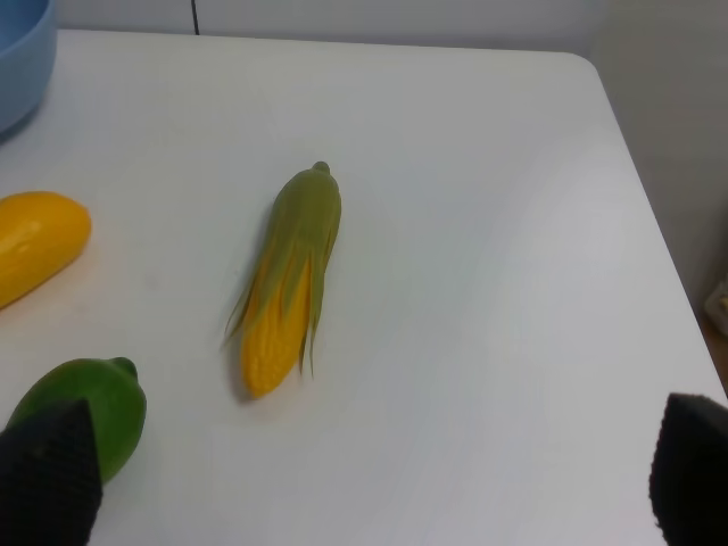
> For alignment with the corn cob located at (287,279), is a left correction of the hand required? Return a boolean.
True
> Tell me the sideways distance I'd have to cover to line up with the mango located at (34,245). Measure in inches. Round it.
8 inches left.
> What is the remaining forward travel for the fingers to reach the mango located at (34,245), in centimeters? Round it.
31 centimeters.
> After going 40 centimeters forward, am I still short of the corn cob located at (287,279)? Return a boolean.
False
